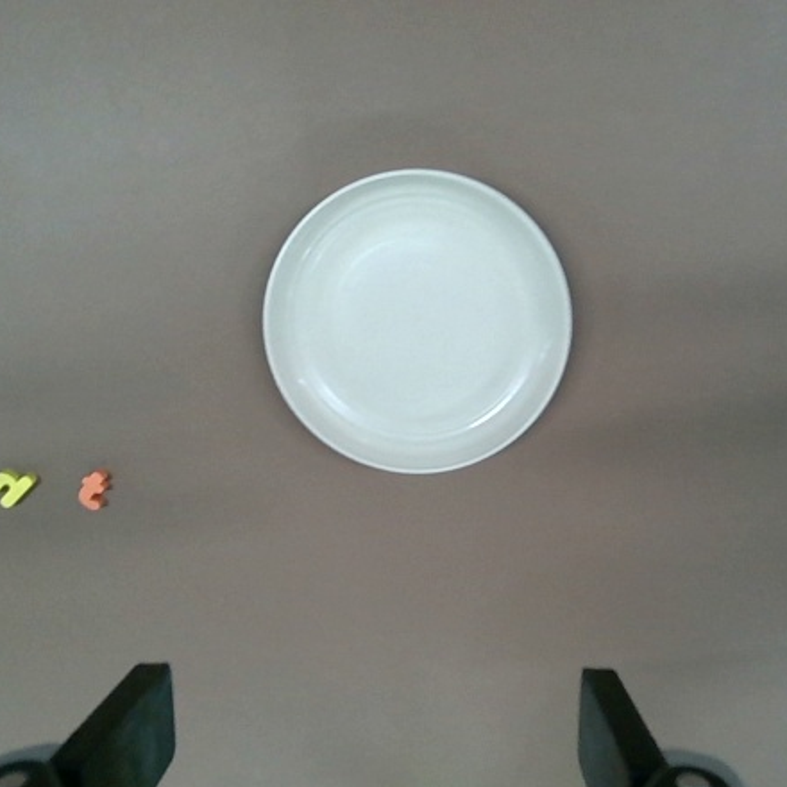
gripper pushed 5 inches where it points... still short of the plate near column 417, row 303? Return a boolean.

True

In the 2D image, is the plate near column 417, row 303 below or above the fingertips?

Above

